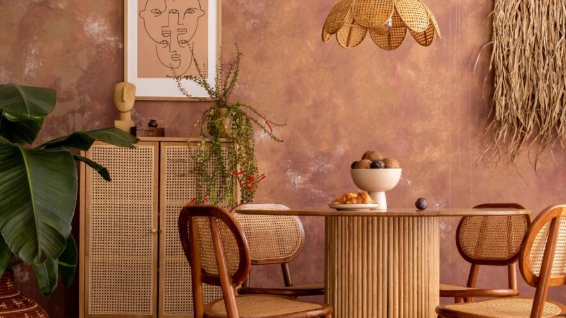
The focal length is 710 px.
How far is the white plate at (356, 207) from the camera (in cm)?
272.1
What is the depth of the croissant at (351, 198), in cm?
277.5
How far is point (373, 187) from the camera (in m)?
2.973
